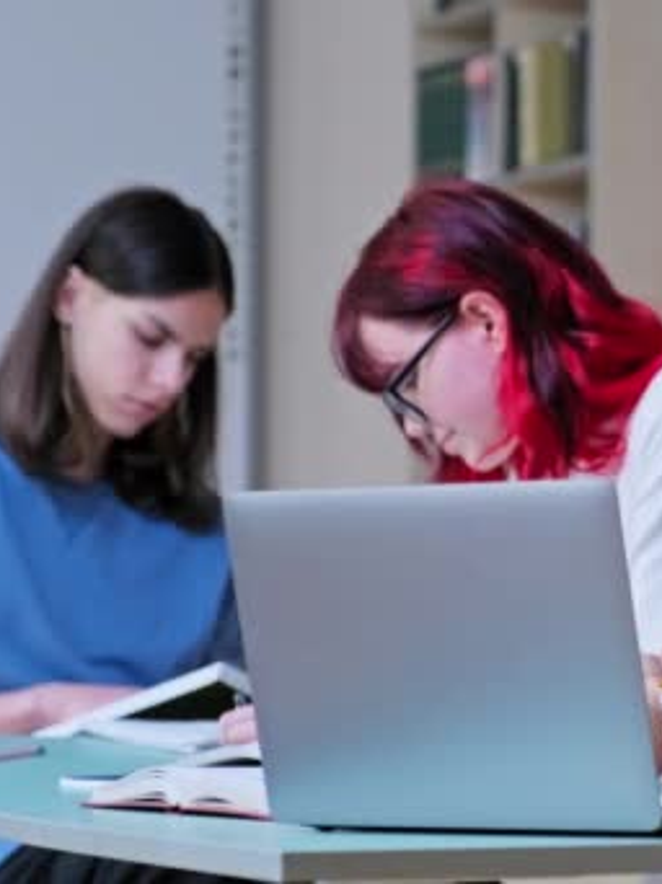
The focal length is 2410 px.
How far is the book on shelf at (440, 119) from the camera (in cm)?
509.4
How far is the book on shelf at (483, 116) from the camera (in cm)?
500.4
